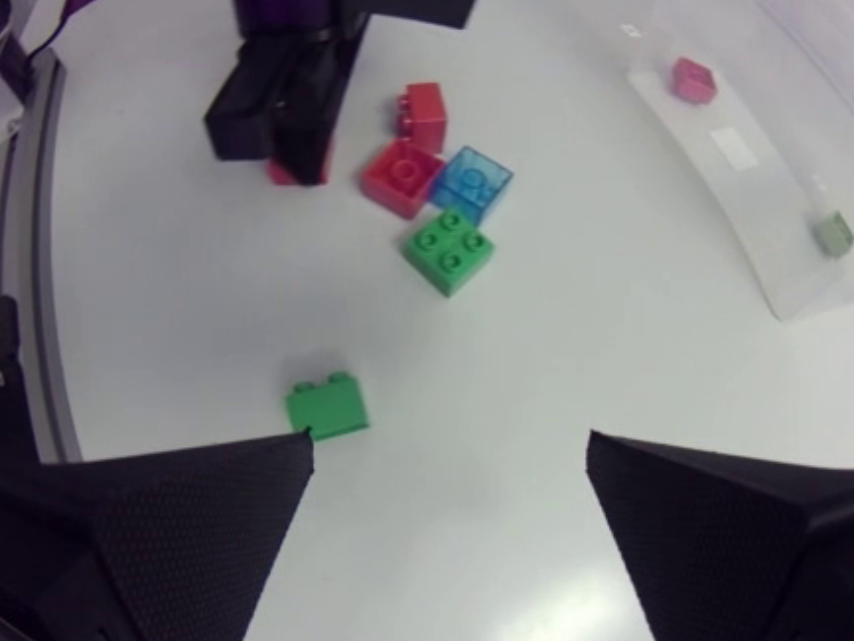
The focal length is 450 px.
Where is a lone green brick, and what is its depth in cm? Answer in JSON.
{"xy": [328, 407], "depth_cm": 17.6}
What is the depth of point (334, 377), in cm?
18.3
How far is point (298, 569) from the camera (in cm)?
18.2
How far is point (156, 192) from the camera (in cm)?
22.7
